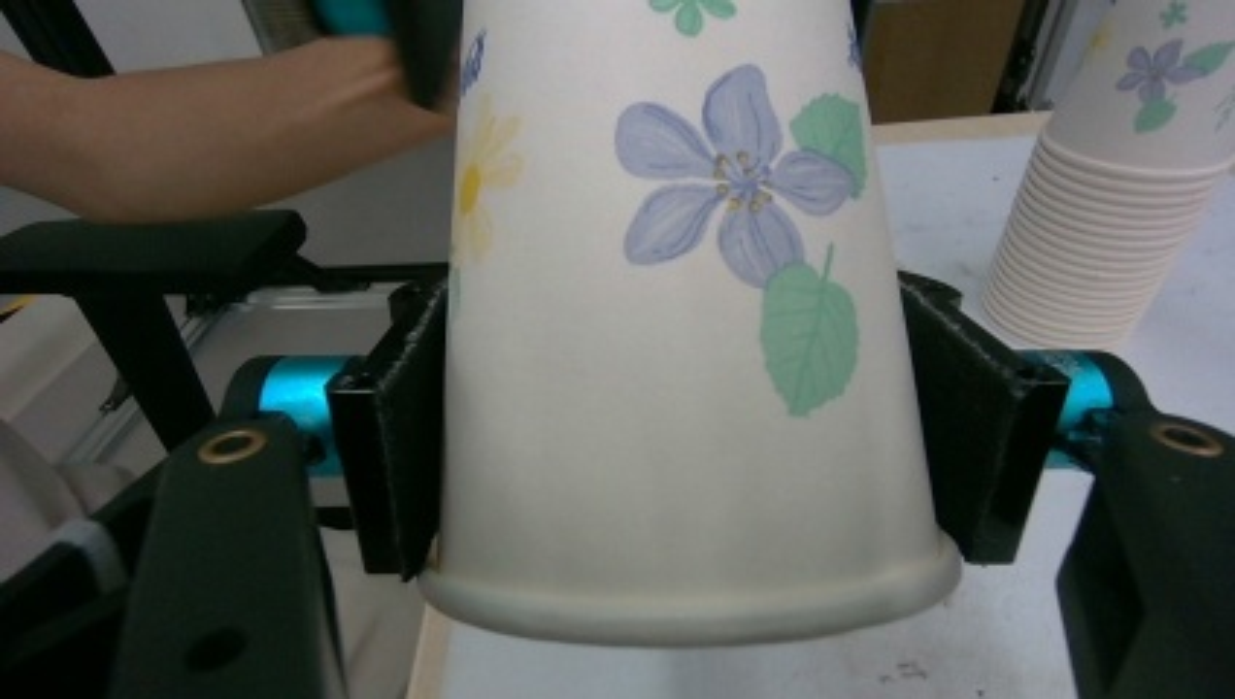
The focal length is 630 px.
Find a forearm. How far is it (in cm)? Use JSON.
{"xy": [193, 141], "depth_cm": 32.2}
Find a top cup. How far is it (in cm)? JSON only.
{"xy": [1143, 117], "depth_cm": 26.1}
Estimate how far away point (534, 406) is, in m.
0.076
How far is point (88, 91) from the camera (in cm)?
32.2
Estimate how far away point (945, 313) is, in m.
0.094
